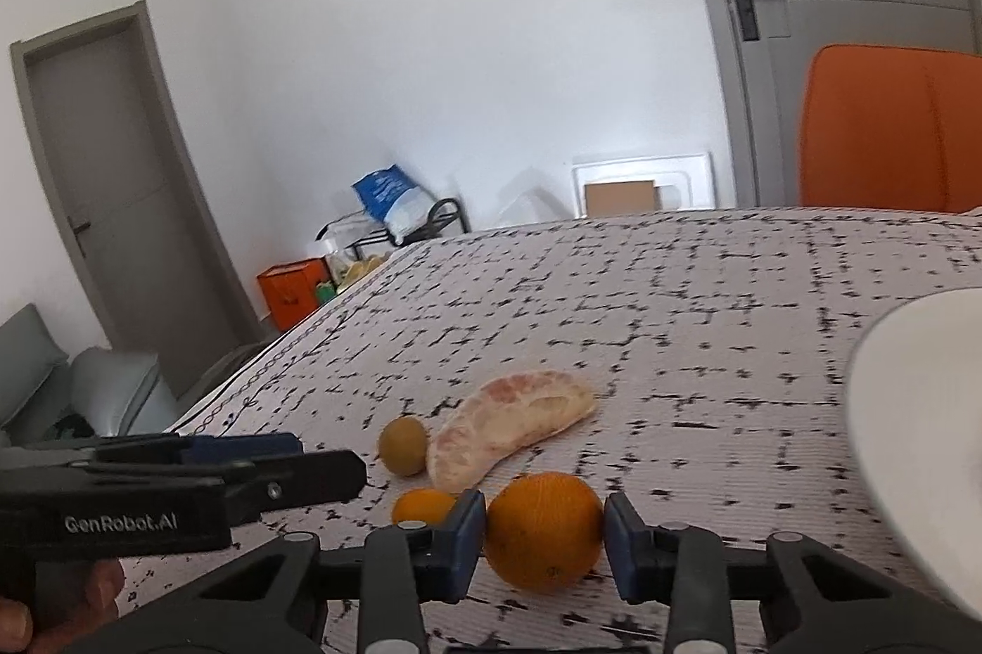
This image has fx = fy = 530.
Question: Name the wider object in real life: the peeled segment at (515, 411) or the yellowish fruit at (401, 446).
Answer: The peeled segment

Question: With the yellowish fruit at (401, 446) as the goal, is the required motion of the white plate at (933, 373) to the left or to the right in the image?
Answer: Left

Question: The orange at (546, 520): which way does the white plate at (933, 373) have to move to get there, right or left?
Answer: Left

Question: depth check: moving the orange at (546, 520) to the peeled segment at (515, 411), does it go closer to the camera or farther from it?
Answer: Farther

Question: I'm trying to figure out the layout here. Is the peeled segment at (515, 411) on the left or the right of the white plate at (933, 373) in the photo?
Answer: Left

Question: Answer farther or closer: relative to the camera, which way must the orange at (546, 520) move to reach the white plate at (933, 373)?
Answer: Farther

